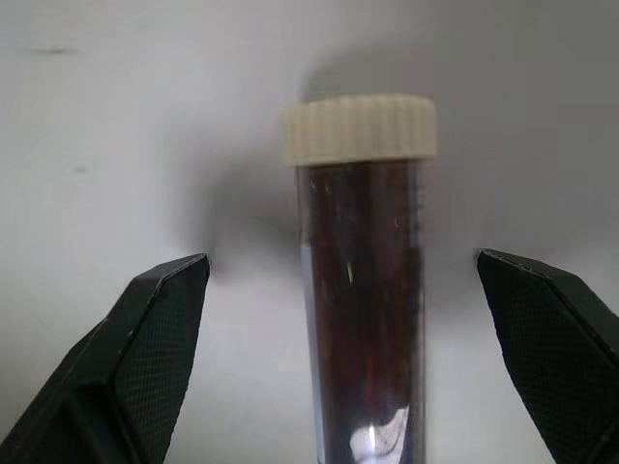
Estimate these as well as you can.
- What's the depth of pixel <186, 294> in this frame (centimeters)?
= 8.2
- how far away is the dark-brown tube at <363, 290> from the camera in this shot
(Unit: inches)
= 3.1
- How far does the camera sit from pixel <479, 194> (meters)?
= 0.092
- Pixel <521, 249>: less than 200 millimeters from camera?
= yes
